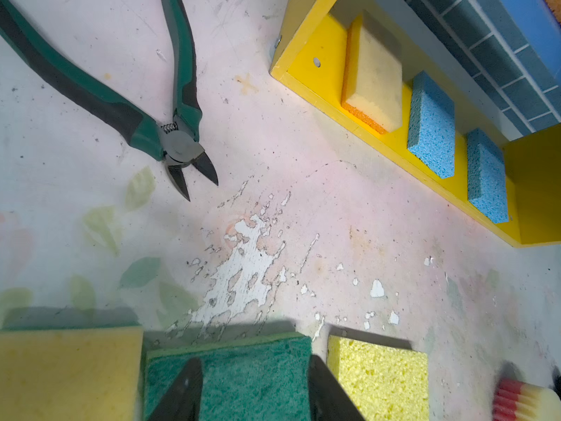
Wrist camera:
Please report the distance between the lens and pixel (400, 392).
Roughly 219 millimetres.
How far into the scene is pixel (302, 258), counting from the camera?
Roughly 213 millimetres.
Could you estimate how far the green-topped sponge at (244, 372) is from the camera?
Roughly 144 millimetres.
Depth of the tan sponge at (374, 87) from the viewer?
Roughly 269 millimetres.
what is distance of pixel (47, 15) to the camera
Roughly 148 millimetres.
